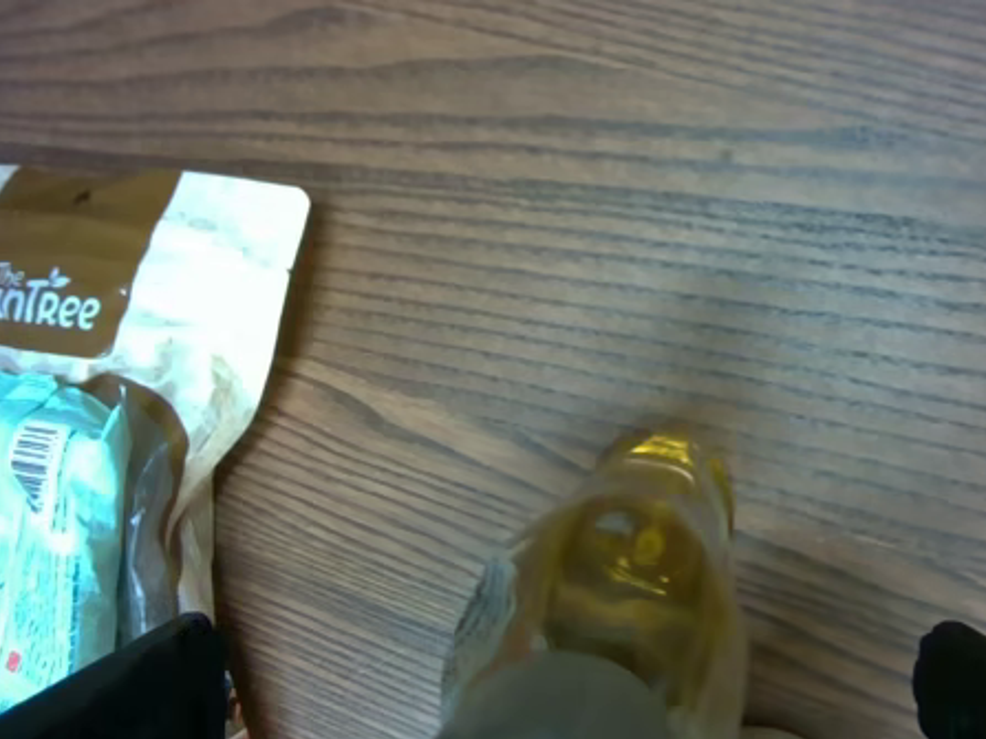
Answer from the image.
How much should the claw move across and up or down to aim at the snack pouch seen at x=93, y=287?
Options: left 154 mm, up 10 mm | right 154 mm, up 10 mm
left 154 mm, up 10 mm
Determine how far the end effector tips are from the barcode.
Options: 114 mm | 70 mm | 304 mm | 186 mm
186 mm
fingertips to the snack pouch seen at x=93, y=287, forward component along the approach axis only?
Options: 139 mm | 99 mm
139 mm
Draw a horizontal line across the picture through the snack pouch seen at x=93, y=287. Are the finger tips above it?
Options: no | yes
no
